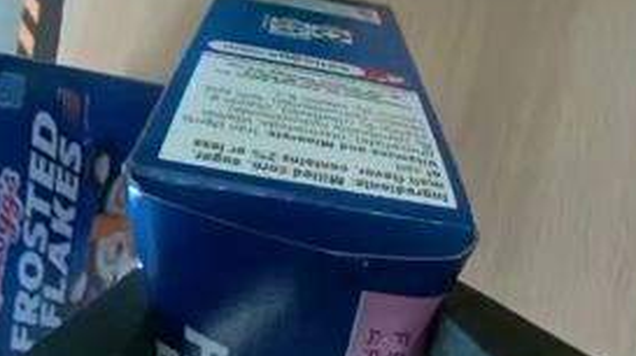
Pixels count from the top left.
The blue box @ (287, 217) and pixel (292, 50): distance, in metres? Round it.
0.05 m
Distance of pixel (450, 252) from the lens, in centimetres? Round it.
8 cm
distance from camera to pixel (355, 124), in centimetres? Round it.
10 cm
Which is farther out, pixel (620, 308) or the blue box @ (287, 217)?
pixel (620, 308)
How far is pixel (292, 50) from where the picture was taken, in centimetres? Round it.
12 cm
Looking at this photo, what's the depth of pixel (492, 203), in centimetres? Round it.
22 cm
